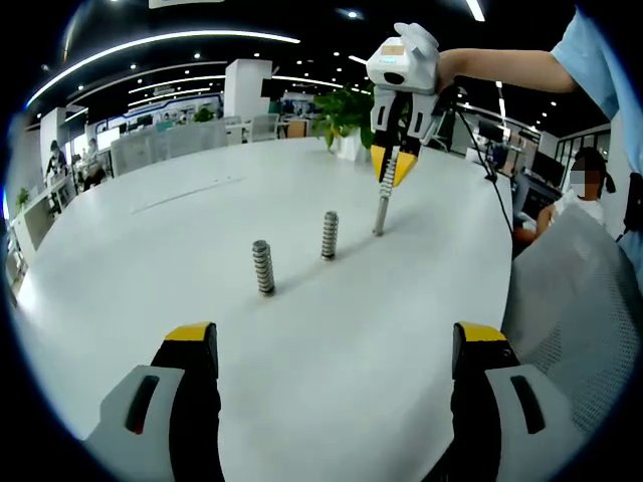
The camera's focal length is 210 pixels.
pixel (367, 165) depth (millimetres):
681
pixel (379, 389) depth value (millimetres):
123
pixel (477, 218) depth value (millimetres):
399
